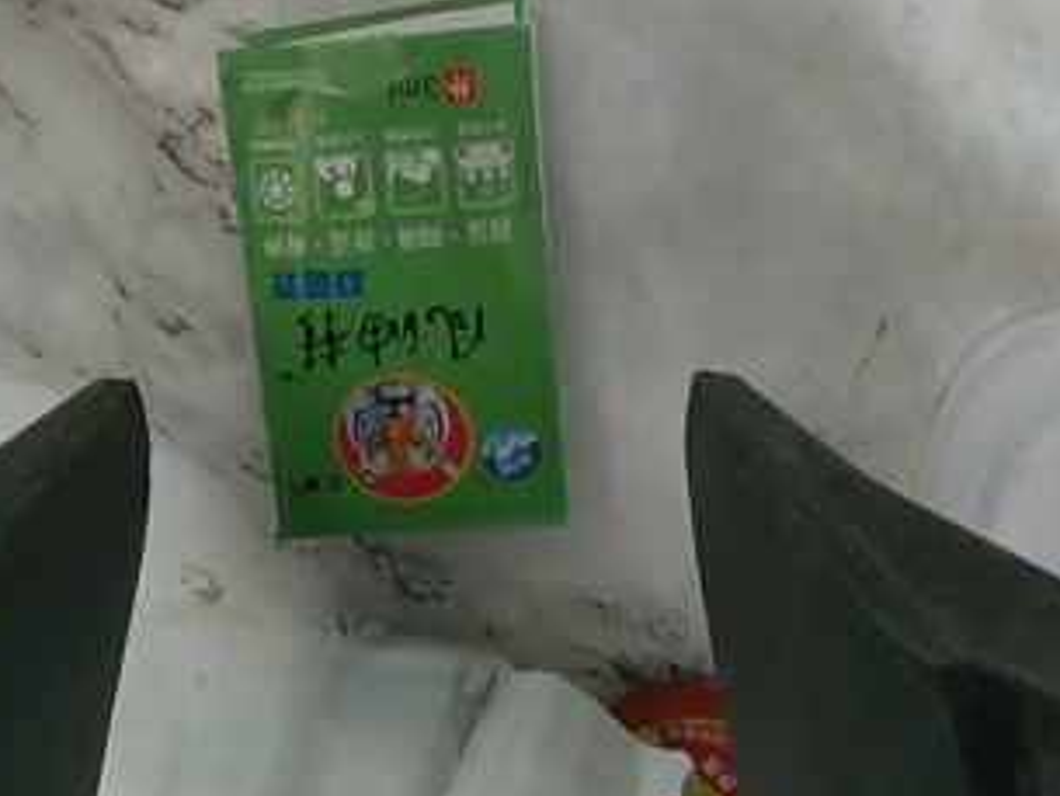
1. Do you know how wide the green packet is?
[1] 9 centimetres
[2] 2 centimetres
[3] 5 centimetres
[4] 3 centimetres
[4] 3 centimetres
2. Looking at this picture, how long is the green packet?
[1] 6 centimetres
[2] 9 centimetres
[1] 6 centimetres
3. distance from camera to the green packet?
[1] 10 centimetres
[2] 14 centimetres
[2] 14 centimetres
